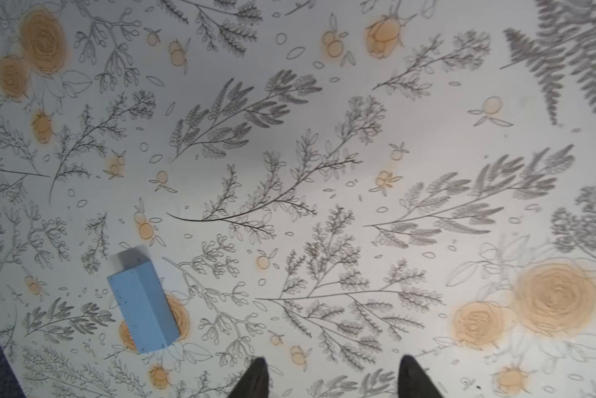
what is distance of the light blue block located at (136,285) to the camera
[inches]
Close to 7.9 in.
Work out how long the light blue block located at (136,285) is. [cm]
Best guess, 6.0 cm.
